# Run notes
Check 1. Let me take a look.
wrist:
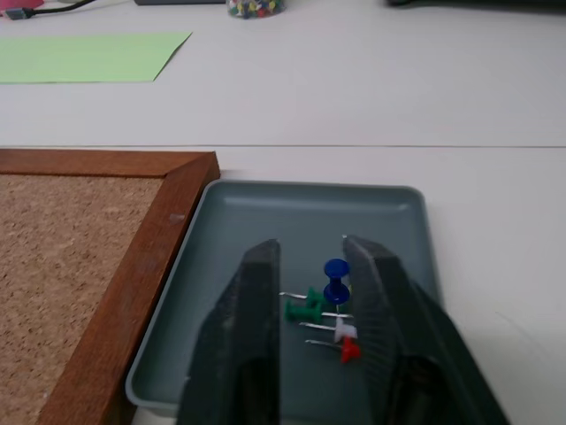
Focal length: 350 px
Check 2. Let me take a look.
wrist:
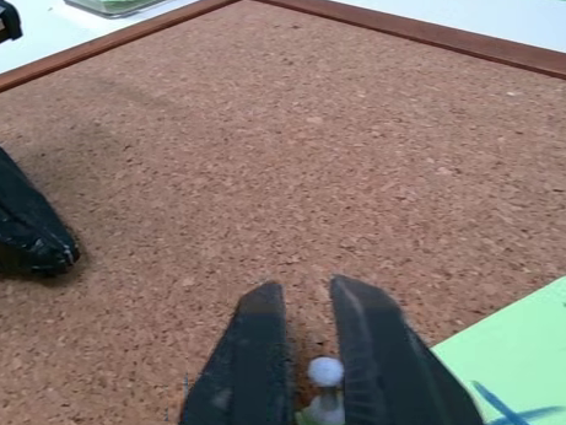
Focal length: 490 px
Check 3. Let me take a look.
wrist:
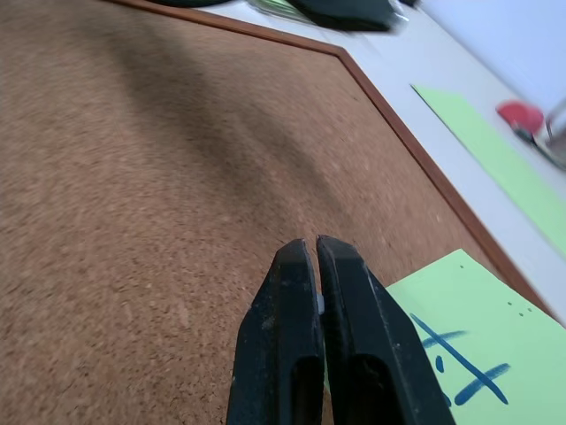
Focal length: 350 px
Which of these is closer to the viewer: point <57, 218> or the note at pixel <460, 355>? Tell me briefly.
Closer: point <57, 218>
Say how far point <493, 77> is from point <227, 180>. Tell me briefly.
That's roughly 24.3 inches.
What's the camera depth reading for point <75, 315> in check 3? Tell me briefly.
The camera is 4.1 inches from point <75, 315> in check 3.
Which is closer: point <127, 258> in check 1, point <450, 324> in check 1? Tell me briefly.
That's point <450, 324> in check 1.
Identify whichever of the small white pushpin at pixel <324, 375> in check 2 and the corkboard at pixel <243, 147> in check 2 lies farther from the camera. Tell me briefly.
That would be the corkboard.
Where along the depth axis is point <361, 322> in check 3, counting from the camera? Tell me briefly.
It's roughly 2.6 inches from the lens.
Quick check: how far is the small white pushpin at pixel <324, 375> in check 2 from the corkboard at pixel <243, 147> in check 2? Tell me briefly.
3.9 inches
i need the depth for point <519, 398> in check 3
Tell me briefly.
Estimated at 6.0 inches.
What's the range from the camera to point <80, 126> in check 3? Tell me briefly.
5.8 inches, roughly.
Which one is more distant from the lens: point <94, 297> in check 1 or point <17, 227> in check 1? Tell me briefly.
The more distant is point <17, 227> in check 1.
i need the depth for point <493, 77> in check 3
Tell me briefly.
It's roughly 23.1 inches from the lens.
